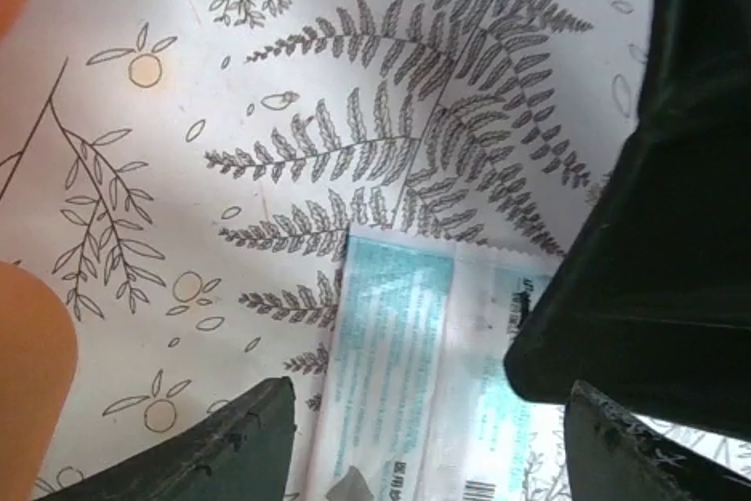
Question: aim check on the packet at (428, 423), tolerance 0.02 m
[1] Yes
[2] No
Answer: [2]

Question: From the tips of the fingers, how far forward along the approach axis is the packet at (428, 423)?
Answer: 1.8 cm

